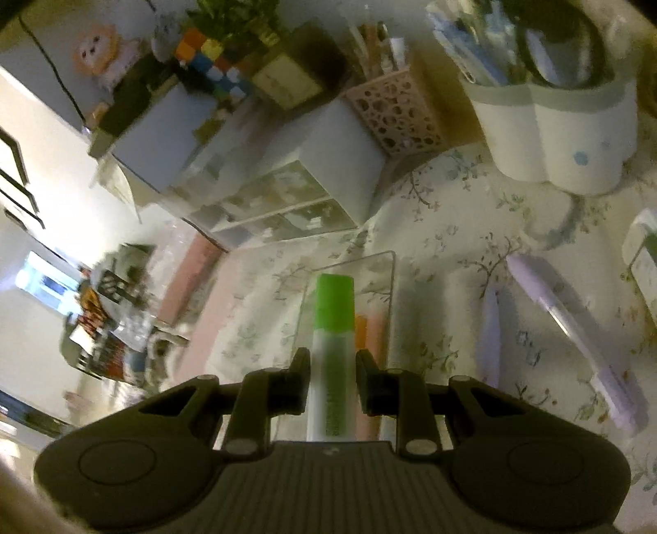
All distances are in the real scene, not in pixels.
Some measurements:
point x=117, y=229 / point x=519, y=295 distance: 125.1 centimeters.
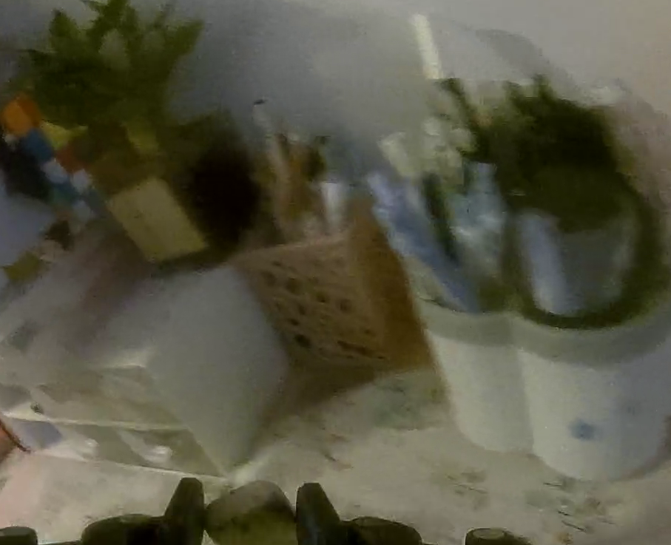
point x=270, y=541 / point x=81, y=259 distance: 25.1 centimeters.
